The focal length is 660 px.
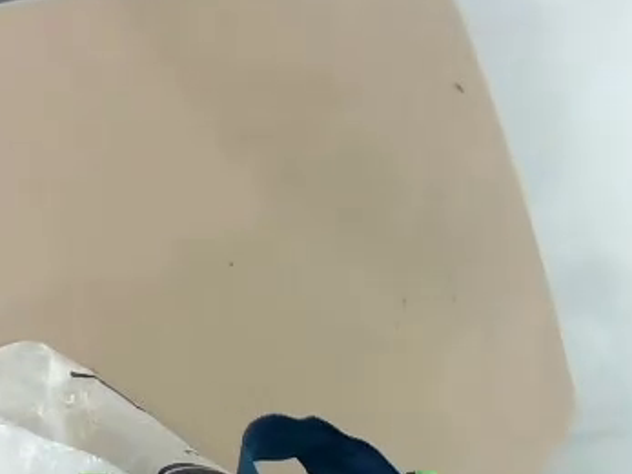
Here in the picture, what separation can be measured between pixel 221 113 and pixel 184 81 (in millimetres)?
37

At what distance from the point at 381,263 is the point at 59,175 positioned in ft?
0.963

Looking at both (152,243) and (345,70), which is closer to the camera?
(152,243)

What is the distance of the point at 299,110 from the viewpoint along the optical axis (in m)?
0.532

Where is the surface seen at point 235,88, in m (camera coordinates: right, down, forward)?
(-0.059, -0.112, 0.487)

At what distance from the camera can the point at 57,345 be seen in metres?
0.347

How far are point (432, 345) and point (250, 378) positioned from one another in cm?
22.1

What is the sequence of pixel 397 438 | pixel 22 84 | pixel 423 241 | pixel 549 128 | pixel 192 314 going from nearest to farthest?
pixel 22 84, pixel 192 314, pixel 397 438, pixel 423 241, pixel 549 128

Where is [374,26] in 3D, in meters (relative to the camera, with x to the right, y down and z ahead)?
(0.059, -0.210, 0.634)

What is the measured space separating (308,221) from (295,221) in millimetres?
13

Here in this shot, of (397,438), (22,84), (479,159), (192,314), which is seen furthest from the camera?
(479,159)

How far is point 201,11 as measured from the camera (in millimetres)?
476

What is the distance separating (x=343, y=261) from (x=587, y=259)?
985 millimetres

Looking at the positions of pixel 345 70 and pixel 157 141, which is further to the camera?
pixel 345 70

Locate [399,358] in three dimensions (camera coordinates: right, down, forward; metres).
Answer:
(0.073, 0.104, 0.563)

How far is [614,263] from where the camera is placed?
1.307m

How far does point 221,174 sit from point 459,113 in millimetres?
360

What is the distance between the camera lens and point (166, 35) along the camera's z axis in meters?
0.449

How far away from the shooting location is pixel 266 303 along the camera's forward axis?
466 millimetres

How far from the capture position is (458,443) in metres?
0.605

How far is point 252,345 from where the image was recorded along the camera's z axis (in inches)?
17.70

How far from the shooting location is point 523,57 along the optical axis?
1.267 meters

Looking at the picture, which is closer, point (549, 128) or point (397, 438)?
point (397, 438)
